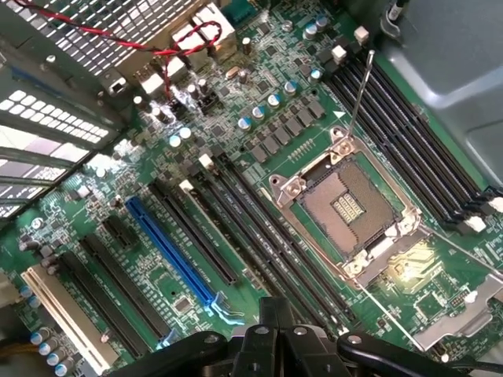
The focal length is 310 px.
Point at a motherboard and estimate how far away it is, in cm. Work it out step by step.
Pixel: (238, 194)
Edge pixels: (49, 193), (480, 175)
Span in pixels = √((480 - 49)² + (193 - 175)²) = 431 px
Physical span ≈ 31.4 cm
Depth = focal length · physical span / span in pixels = 310 · 31.4 / 431 = 22.6 cm
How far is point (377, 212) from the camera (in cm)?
22.2
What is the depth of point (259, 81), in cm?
22.6
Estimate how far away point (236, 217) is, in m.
0.219
